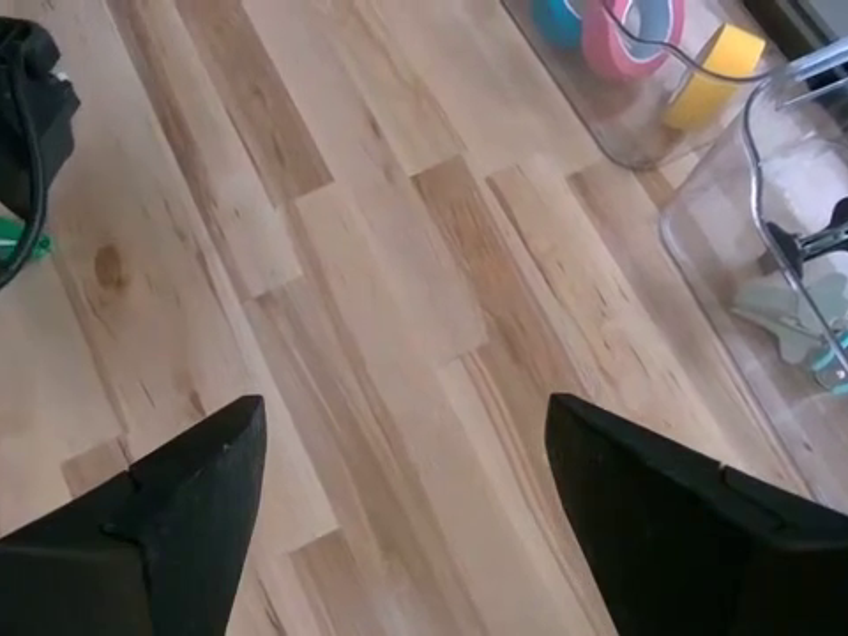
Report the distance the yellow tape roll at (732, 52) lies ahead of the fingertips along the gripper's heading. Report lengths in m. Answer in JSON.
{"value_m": 0.261}

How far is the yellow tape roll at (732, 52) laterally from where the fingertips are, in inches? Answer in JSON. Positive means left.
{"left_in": -7.9}

